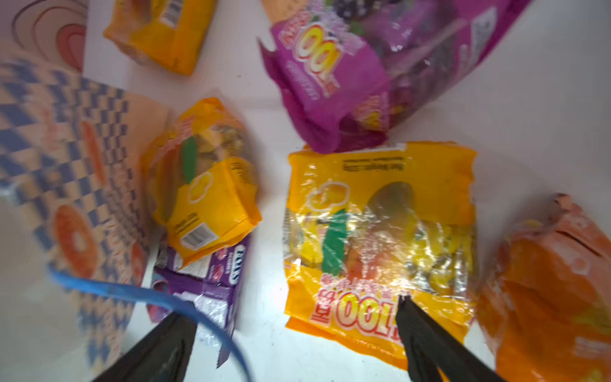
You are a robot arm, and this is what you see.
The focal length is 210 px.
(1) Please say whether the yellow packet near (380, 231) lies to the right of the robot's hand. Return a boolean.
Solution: True
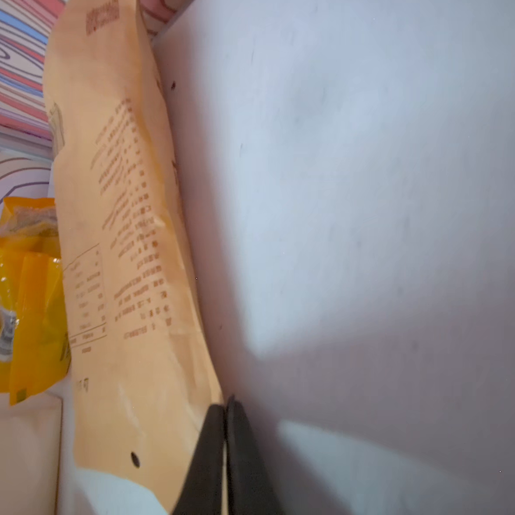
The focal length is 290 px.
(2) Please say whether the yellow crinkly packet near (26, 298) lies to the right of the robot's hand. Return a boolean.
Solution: False
